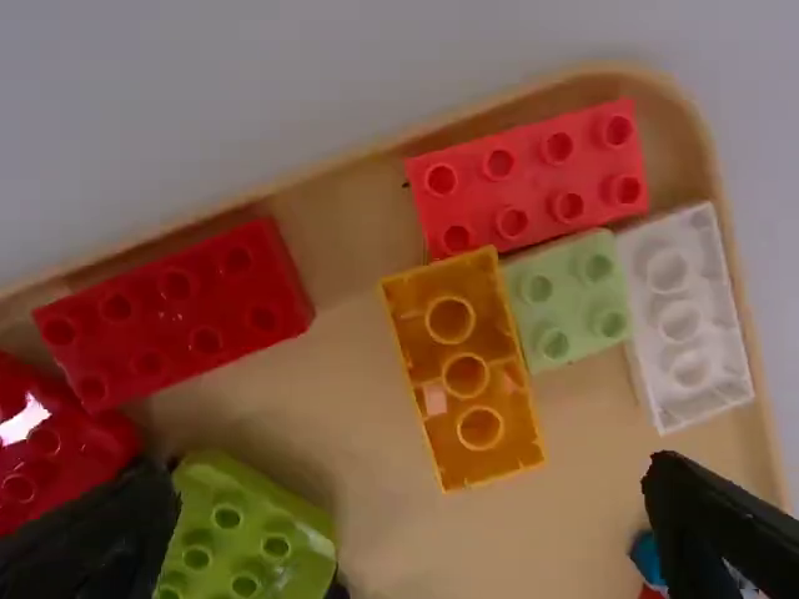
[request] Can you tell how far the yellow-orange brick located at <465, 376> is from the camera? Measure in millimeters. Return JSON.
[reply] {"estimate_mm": 133}
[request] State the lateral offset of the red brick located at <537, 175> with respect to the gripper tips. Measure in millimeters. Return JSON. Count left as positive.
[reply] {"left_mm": -35}
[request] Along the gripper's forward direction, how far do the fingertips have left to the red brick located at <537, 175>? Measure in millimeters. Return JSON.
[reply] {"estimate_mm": 66}
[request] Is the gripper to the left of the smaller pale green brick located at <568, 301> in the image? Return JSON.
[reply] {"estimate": true}
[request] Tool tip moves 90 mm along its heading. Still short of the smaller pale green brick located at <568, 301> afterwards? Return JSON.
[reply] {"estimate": false}
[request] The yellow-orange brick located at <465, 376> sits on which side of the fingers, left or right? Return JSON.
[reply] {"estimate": "right"}
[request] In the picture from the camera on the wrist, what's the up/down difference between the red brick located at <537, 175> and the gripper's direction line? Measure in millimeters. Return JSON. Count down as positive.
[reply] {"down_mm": -45}
